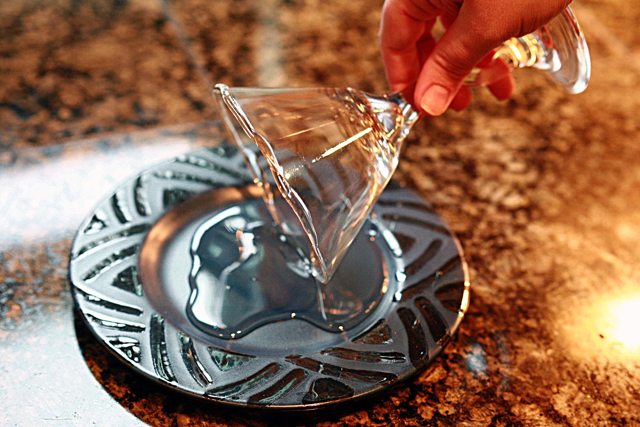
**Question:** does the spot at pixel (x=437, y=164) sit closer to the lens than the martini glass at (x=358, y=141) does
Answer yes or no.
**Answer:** No

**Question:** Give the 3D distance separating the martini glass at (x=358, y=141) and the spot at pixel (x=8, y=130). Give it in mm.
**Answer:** That's roughly 231 millimetres.

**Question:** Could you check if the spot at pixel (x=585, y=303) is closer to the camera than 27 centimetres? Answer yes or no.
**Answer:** No

